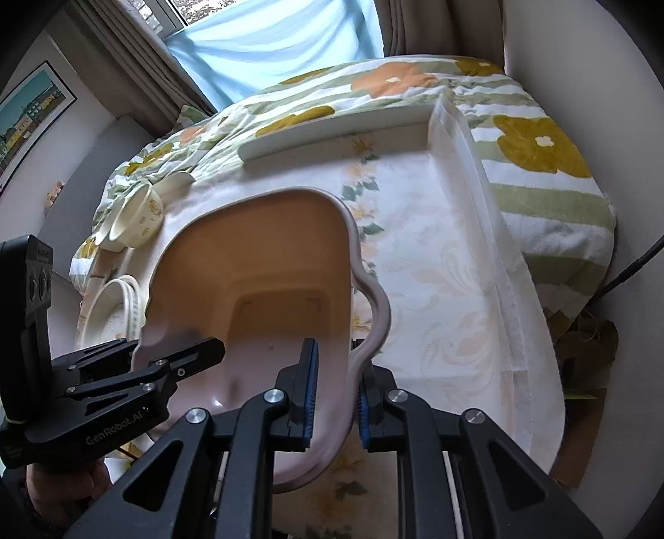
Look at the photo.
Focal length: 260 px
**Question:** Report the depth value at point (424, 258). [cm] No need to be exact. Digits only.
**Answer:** 17

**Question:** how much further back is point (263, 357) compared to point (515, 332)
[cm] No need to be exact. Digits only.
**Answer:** 5

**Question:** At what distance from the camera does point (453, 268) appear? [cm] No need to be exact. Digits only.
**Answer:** 16

